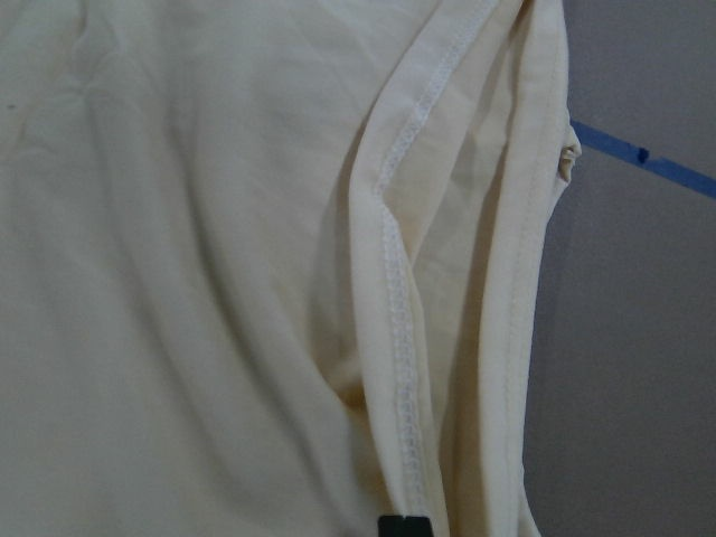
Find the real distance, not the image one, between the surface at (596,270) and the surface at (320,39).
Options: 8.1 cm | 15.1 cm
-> 15.1 cm
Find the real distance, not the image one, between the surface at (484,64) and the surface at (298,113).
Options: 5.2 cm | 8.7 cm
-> 8.7 cm
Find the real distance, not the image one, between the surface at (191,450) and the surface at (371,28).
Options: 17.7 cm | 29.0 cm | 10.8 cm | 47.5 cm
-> 17.7 cm
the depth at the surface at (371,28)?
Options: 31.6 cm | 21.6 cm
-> 21.6 cm
